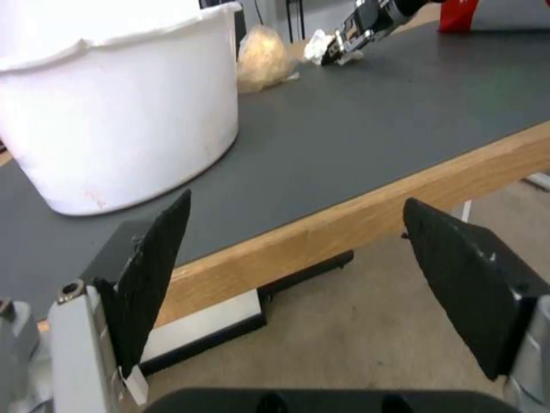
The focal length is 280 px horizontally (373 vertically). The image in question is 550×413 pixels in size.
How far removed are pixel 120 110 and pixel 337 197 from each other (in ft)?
0.486

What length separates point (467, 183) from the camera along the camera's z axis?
0.185 metres

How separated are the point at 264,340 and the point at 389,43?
0.903 m

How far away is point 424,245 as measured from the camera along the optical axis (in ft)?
0.358

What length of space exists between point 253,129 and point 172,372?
1030 mm

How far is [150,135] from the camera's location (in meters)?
0.196

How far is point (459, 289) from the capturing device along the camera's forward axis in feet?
0.300

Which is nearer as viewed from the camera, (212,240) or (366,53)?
(212,240)

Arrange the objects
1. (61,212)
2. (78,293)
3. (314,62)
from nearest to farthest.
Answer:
(78,293) < (61,212) < (314,62)

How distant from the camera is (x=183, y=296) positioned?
164 mm

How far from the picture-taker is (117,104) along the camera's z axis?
180 millimetres

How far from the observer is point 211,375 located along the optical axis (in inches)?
41.11

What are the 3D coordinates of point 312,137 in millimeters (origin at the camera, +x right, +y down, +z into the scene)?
(34, -48, 252)

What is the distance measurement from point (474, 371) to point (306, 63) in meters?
0.887

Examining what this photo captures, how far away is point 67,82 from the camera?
16.6cm

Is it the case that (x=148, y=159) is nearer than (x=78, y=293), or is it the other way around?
(x=78, y=293)

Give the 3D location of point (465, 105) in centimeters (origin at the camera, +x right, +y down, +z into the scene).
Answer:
(16.6, -6.7, 24.0)

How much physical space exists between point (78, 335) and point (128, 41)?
0.145 m

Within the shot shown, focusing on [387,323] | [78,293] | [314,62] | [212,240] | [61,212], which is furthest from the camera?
[387,323]

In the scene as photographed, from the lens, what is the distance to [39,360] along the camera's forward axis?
2.94 inches

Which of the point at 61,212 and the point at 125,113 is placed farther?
the point at 61,212

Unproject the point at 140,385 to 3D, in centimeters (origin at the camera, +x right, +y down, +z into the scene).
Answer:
(-49.0, 48.5, 101.4)

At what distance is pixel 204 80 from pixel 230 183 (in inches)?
2.42
